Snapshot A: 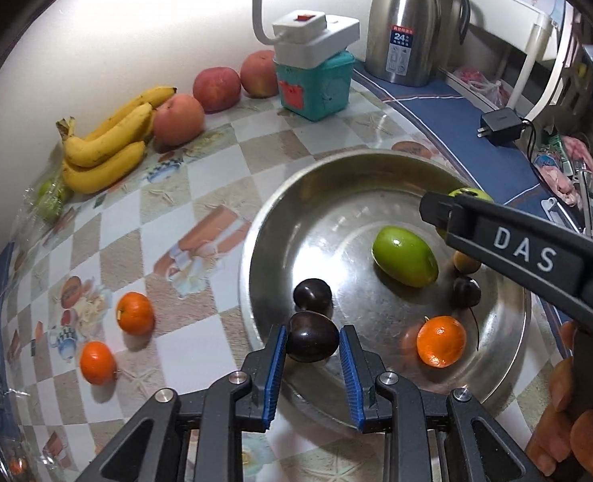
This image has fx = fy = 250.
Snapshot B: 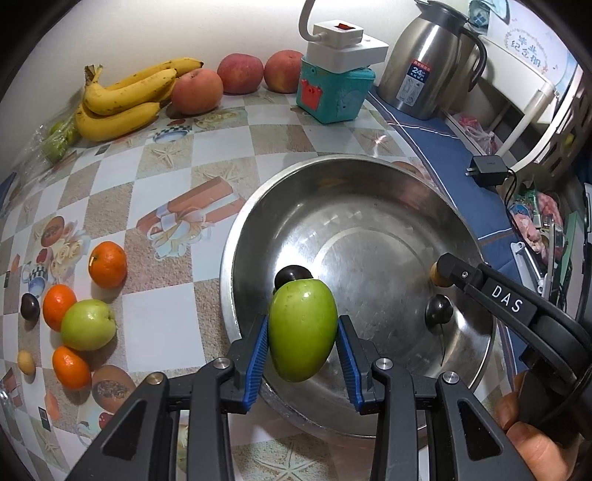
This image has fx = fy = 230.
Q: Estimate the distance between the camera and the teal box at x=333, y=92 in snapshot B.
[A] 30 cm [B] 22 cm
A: [B]
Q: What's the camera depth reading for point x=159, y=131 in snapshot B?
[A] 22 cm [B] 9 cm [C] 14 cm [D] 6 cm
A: [A]
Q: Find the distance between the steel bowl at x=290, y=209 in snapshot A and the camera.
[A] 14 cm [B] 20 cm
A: [B]
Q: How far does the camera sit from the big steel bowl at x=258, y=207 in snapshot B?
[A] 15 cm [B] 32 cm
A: [A]
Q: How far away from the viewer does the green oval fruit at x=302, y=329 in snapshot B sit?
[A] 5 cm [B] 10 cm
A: [B]
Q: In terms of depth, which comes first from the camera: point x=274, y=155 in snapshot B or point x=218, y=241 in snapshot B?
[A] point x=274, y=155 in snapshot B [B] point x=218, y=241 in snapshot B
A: [B]
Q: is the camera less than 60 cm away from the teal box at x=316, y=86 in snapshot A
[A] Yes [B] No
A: [A]
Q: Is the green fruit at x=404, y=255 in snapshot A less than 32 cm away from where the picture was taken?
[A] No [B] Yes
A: [B]
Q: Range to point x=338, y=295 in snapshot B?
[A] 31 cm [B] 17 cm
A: [B]
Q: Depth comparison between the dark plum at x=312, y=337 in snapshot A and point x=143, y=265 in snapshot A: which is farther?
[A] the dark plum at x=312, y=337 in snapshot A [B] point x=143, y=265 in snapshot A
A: [B]
